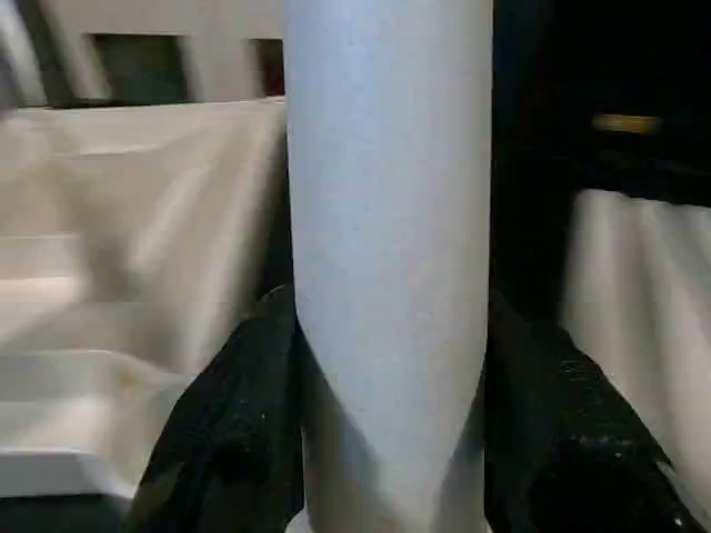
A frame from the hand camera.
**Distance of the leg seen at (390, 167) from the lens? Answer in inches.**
2.8 in

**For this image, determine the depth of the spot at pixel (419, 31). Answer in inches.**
2.7 in

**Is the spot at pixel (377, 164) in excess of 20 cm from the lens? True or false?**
false

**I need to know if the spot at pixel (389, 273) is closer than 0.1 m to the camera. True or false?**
true

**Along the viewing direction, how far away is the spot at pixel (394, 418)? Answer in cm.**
7.8 cm

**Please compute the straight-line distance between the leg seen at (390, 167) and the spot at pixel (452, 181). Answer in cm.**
1.1 cm

